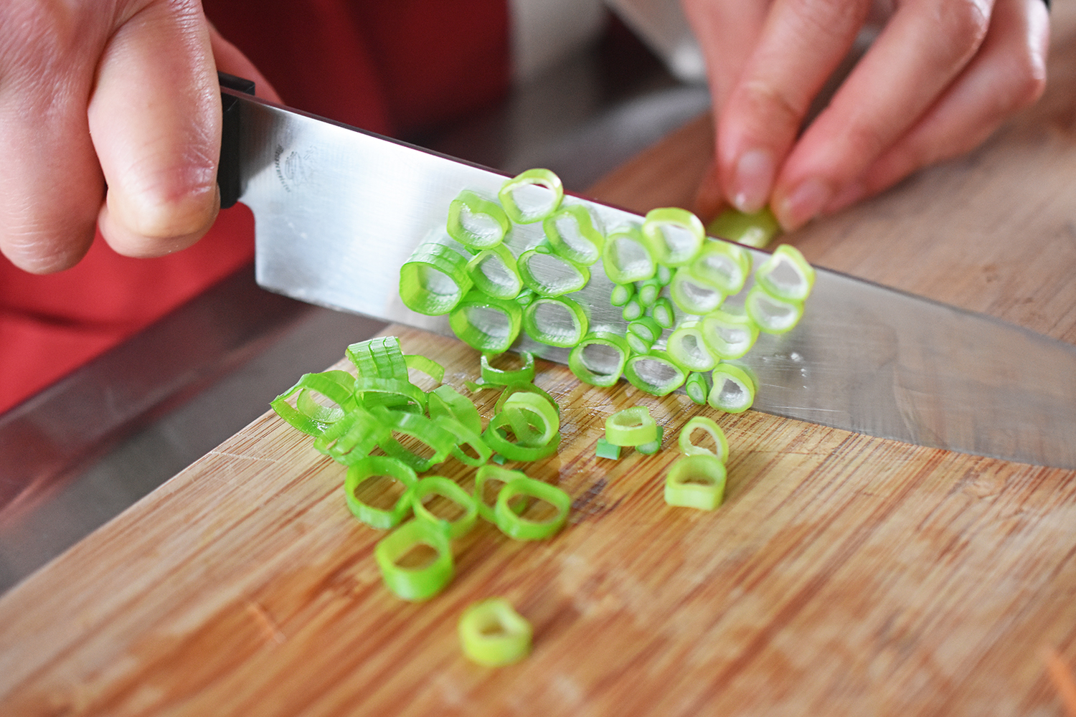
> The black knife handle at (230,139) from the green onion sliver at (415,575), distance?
86mm
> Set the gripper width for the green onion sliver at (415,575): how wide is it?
12mm
